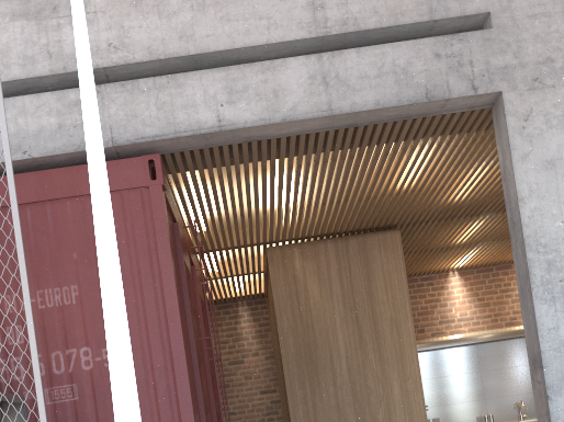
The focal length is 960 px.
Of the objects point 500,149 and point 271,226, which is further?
point 271,226

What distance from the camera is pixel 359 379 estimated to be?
10.4m

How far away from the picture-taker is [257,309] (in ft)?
47.8

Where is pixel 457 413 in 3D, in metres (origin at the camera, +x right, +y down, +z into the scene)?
(2.56, 2.91, 13.81)

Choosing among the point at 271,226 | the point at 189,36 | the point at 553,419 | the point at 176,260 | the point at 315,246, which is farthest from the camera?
the point at 315,246

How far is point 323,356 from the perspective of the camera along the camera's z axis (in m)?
10.4

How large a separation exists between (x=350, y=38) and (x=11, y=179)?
8.87 feet

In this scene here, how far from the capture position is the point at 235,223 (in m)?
9.64

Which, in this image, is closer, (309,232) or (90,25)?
(90,25)

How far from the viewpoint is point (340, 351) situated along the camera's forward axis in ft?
34.3

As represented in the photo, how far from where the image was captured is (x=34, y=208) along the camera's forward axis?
690 centimetres

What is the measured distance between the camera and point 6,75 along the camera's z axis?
7.00 meters

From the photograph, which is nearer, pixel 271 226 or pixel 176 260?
pixel 176 260

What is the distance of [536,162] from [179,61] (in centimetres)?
258

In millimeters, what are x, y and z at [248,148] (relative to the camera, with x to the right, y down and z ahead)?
(-264, -473, 7817)

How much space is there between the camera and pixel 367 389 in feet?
34.0

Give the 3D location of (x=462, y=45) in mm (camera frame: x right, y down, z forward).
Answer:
(1245, -1111, 7091)

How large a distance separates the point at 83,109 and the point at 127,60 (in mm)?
4201

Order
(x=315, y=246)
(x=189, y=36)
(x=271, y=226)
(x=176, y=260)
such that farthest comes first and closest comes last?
1. (x=315, y=246)
2. (x=271, y=226)
3. (x=176, y=260)
4. (x=189, y=36)

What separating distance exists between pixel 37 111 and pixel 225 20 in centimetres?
145

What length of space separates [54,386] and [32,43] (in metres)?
2.39

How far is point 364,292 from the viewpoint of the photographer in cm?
1062

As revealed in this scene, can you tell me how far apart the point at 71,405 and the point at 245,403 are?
783 cm
